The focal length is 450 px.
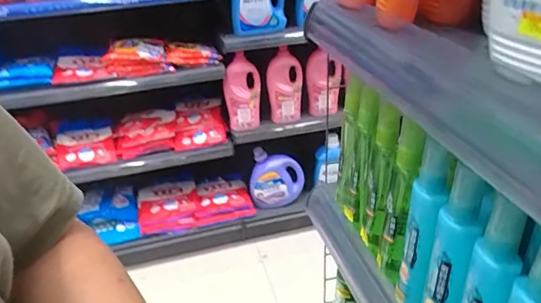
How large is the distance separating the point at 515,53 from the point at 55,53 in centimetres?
159.5

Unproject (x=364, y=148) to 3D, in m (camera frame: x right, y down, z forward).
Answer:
(0.097, -0.003, 0.462)

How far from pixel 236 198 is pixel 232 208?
48 mm

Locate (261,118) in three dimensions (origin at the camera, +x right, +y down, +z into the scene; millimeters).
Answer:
(-33, -122, 1667)

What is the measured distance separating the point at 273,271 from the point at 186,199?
477mm

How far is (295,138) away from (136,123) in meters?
0.644

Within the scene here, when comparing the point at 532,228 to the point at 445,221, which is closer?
the point at 532,228

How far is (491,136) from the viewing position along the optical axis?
0.818 ft

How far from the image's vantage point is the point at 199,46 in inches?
63.54

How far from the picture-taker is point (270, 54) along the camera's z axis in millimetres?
1592

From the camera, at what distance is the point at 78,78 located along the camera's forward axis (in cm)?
146.8

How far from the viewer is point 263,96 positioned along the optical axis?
1629 mm

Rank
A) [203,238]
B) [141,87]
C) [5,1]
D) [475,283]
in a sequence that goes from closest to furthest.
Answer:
[475,283] < [5,1] < [141,87] < [203,238]

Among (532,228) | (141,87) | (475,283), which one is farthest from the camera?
(141,87)

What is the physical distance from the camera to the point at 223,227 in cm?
192.9

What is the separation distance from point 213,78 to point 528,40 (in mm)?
1379

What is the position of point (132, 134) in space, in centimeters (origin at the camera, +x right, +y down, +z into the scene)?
(-51.8, -6.5, 168.1)

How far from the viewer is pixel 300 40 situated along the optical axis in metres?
1.530

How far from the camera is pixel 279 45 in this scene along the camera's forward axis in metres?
1.571

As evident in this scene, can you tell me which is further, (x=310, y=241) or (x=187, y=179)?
(x=187, y=179)

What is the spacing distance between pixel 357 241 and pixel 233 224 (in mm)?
1467

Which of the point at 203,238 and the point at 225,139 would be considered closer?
the point at 225,139

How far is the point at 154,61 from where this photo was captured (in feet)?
4.828
